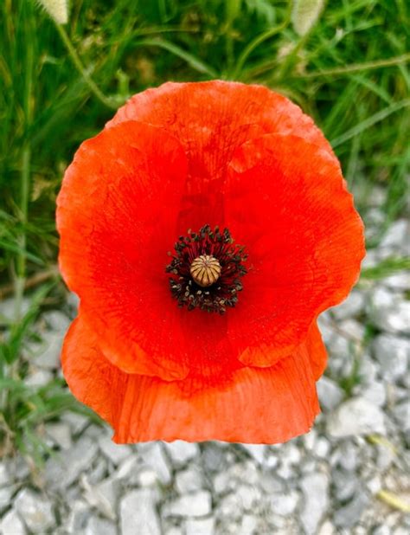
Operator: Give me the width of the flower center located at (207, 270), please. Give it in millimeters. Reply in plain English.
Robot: Close to 19 mm.
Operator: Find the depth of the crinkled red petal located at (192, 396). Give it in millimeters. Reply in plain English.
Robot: The crinkled red petal located at (192, 396) sits about 222 mm away.
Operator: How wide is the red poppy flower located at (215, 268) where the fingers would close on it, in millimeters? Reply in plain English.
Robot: The red poppy flower located at (215, 268): about 67 mm.
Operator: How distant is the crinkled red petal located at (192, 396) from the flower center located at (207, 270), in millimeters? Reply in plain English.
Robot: Around 32 mm.
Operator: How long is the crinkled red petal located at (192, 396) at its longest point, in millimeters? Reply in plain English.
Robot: Best guess, 55 mm.
